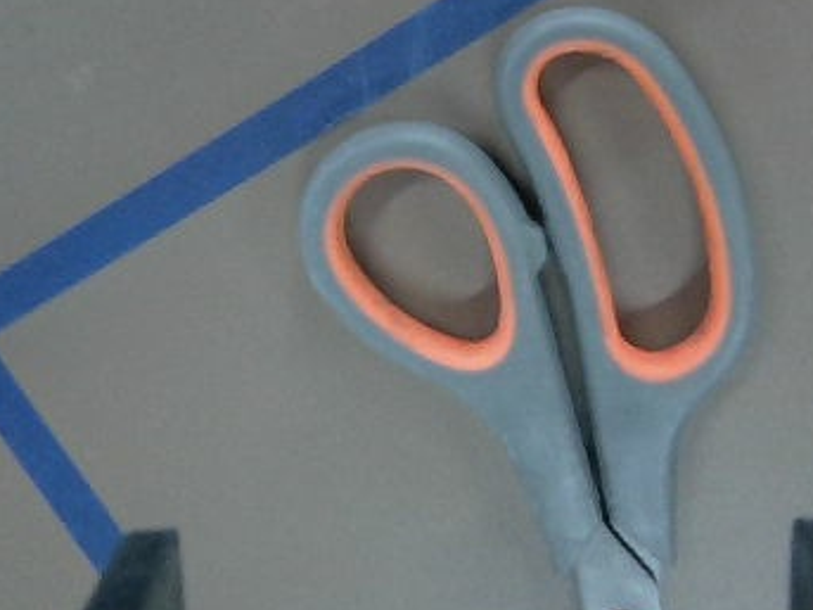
<question>The scissors — depth?</question>
<answer>218 mm.</answer>
<question>The handle located at column 638, row 421 — depth?</question>
<answer>210 mm.</answer>
<question>Sideways distance, fingertips to the handle located at column 638, row 421?</question>
<answer>33 mm to the right.</answer>
<question>Relative to my gripper, is the scissors on the left or the right?</question>
<answer>Right.</answer>
